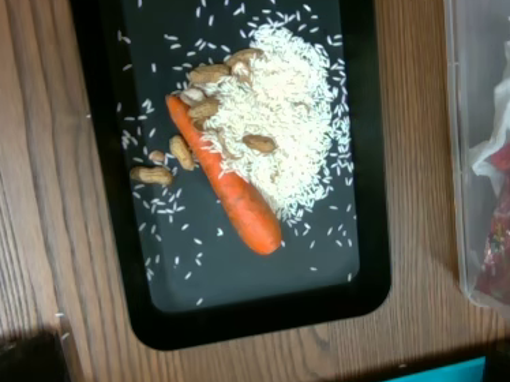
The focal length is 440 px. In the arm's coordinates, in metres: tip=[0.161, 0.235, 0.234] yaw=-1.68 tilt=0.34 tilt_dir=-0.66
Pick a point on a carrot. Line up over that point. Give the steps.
Carrot: pixel (252, 218)
Where the gripper would land: (214, 198)
Gap right in the picture ≈ 0.024 m
Gap up in the picture ≈ -0.011 m
Picture right, in the arm's axes = (cos(yaw), sin(yaw)) = (cos(-1.68), sin(-1.68)) = (-0.109, -0.994)
Picture up, in the arm's axes = (-sin(yaw), cos(yaw)) = (0.994, -0.109)
Move = gap right * picture right + gap up * picture up = 0.024 * (-0.109, -0.994) + (-0.011) * (0.994, -0.109) = (-0.014, -0.023) m
Goal = tip + move = (0.161, 0.235) + (-0.014, -0.023) = (0.147, 0.212) m
Distance to move = sqrt((-0.014)^2 + (-0.023)^2) = 0.027 m
Lined up to begin with (within 0.02 m)? 0.027 >= 0.02, so no
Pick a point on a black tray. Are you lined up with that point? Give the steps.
Black tray: pixel (250, 294)
Where the gripper would land: (214, 198)
Gap right in the picture ≈ 0.026 m
Gap up in the picture ≈ -0.077 m
Picture right, in the arm's axes = (cos(yaw), sin(yaw)) = (cos(-1.68), sin(-1.68)) = (-0.109, -0.994)
Picture up, in the arm's axes = (-sin(yaw), cos(yaw)) = (0.994, -0.109)
Move = gap right * picture right + gap up * picture up = 0.026 * (-0.109, -0.994) + (-0.077) * (0.994, -0.109) = (-0.079, -0.017) m
Goal = tip + move = (0.161, 0.235) + (-0.079, -0.017) = (0.082, 0.218) m
Distance to move = sqrt((-0.079)^2 + (-0.017)^2) = 0.081 m
Lined up (within 0.02 m)? 0.081 >= 0.02, so no
